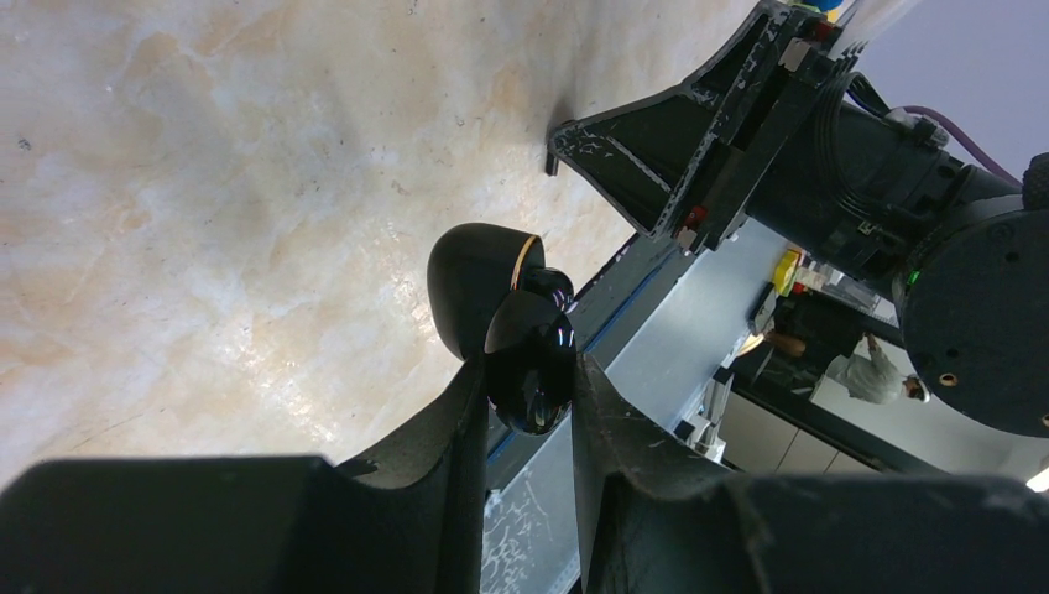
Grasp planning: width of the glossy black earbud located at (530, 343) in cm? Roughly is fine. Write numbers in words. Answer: two centimetres
